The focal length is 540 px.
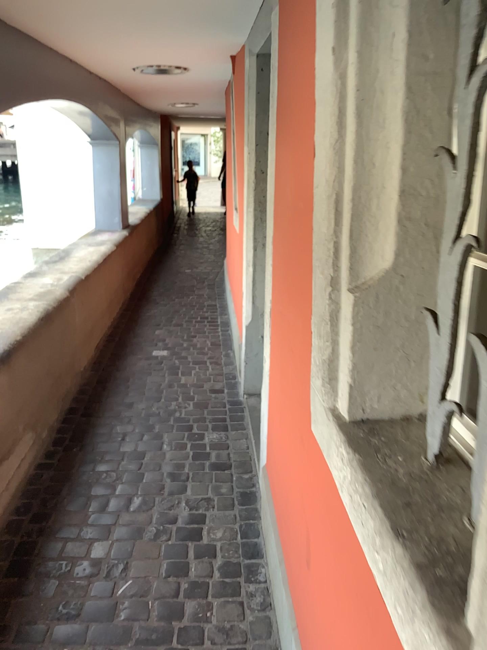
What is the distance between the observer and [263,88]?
270cm

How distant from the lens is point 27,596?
184 centimetres

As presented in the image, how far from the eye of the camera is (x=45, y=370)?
8.92 ft

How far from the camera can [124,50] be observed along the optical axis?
10.1 ft

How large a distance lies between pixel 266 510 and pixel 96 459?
90 centimetres

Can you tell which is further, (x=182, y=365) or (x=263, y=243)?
(x=182, y=365)

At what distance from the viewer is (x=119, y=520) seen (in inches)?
87.4

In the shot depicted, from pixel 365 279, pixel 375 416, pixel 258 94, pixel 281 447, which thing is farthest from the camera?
pixel 258 94

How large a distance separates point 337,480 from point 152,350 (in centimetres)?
316

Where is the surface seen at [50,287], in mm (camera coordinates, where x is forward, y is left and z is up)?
(3312, 1167, 188)

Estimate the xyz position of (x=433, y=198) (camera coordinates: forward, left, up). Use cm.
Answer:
(92, -32, 20)

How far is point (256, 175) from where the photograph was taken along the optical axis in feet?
9.57

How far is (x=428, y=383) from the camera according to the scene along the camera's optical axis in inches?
33.7

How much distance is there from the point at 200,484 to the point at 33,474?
0.77 metres

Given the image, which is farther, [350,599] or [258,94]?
[258,94]

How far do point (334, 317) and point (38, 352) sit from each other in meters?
1.99

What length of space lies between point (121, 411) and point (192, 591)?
1.40 meters

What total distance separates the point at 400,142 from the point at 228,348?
10.7ft

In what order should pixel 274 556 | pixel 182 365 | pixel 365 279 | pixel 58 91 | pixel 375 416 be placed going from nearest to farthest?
pixel 365 279 → pixel 375 416 → pixel 274 556 → pixel 58 91 → pixel 182 365

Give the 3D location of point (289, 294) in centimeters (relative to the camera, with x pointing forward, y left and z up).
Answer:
(146, -13, 6)

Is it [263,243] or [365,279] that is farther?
[263,243]

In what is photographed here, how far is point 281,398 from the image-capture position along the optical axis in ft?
5.16

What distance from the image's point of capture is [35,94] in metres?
2.75
